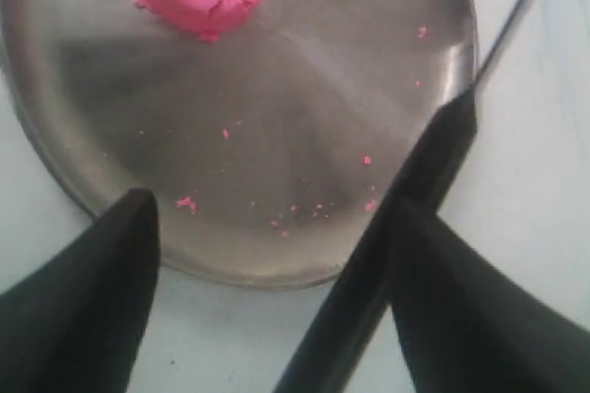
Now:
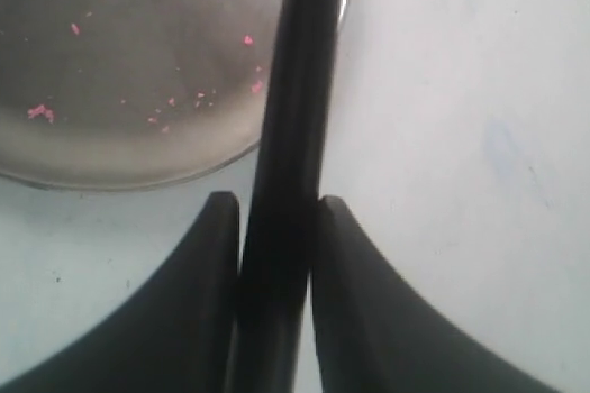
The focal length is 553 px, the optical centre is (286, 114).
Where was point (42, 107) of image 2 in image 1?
[188, 199]
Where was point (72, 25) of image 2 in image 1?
[224, 130]
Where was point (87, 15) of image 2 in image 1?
[237, 123]
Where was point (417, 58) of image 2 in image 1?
[527, 196]
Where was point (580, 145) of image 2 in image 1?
out of view
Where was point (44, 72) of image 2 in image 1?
[195, 168]
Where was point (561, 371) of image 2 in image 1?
out of view
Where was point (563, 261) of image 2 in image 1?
out of view
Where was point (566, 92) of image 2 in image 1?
out of view
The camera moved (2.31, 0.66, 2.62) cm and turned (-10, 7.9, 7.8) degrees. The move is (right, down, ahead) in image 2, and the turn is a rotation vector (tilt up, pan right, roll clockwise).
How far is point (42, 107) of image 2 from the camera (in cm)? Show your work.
Same point in image 1: (188, 199)
Lens distortion: small
Corrected for the turn = (188, 199) rotated by (10, -7.9, -7.8) degrees = (115, 121)
Parallax in x = 115 - 42 = 73 px
Pixels from centre = 115 - 286 = -171 px
Depth = (focal length * move right - pixels from centre * move ahead) / parallax = (553 * 2.31 - (-171) * 2.62) / 73 = (1277.43 - (-448.02)) / 73 = 1725.45 / 73 = 23.6 cm
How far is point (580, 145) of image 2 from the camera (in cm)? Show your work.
Same point in image 1: out of view, so can't triangulate
Estimated depth ~ 47.9 cm
